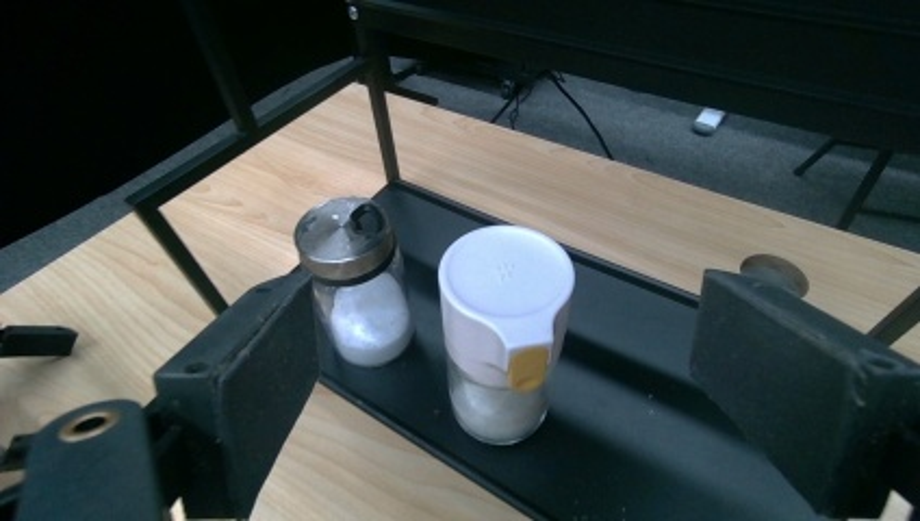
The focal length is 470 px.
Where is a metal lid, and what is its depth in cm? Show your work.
Location: (343, 239)
Opposite edges: (299, 251), (392, 228)
Apparent span = √((392 − 299)² + (251 − 228)²) = 96 px
Physical span ≈ 5.1 cm
Depth = focal length × physical span ÷ apparent span = 470 × 5.1 ÷ 96 = 25.0 cm
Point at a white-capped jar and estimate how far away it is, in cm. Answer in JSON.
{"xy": [504, 326], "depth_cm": 18.6}
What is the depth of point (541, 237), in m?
0.221
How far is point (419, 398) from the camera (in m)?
0.307
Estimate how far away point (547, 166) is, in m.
0.491
